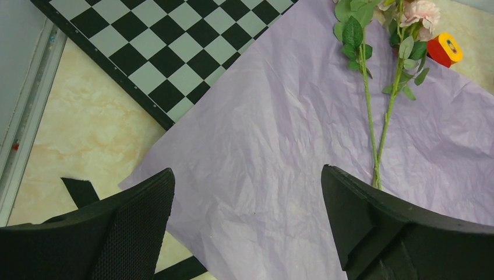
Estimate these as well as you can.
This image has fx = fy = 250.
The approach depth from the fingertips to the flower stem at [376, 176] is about 136 millimeters.
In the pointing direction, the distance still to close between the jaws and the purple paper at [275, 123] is 173 millimeters.
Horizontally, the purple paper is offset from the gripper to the right.
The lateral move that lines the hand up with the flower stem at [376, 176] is 203 millimeters right.
